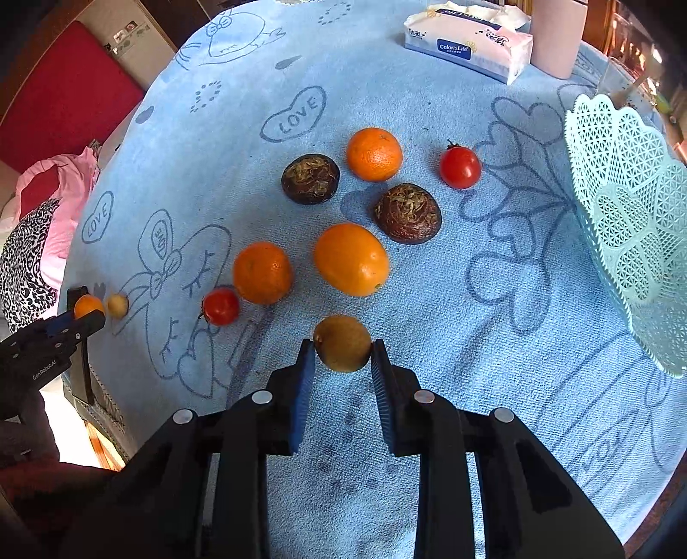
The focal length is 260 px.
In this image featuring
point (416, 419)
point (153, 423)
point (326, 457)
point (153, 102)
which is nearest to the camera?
point (416, 419)

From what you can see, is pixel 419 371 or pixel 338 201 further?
pixel 338 201

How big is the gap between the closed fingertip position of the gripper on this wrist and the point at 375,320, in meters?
0.036

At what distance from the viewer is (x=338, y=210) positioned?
0.589 feet

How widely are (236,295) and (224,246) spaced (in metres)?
0.046

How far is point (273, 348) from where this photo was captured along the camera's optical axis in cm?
16.5

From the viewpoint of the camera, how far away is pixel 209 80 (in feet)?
0.900

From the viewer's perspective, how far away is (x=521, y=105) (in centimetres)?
15.6

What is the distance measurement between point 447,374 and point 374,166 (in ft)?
0.440

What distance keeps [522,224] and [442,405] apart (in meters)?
0.137

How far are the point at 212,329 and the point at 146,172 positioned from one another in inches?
9.70

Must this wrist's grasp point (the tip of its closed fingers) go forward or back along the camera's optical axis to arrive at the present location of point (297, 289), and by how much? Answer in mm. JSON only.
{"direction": "forward", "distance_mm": 43}

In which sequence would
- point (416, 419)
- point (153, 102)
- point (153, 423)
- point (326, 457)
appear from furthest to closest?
point (153, 102)
point (153, 423)
point (326, 457)
point (416, 419)

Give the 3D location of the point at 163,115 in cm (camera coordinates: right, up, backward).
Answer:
(-25.2, 23.7, -25.7)

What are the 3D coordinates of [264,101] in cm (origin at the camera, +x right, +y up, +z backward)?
(-8.4, 19.9, -23.4)

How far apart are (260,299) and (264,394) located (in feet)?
0.287

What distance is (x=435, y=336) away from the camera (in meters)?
0.143

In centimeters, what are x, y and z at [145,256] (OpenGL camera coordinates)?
(-20.7, 2.7, -22.4)

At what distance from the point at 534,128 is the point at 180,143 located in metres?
0.383

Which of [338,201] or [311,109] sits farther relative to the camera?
[311,109]

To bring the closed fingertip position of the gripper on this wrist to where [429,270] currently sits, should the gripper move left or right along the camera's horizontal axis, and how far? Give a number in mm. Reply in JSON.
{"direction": "right", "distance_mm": 53}

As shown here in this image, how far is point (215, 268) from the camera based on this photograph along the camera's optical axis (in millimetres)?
195

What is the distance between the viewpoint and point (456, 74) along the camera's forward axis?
0.181m

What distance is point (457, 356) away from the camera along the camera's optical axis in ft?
0.454

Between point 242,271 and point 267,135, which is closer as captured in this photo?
point 242,271

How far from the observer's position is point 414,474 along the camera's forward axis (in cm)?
12.1

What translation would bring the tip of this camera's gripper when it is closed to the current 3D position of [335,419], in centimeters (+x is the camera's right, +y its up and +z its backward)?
(-0.4, -4.5, -1.5)
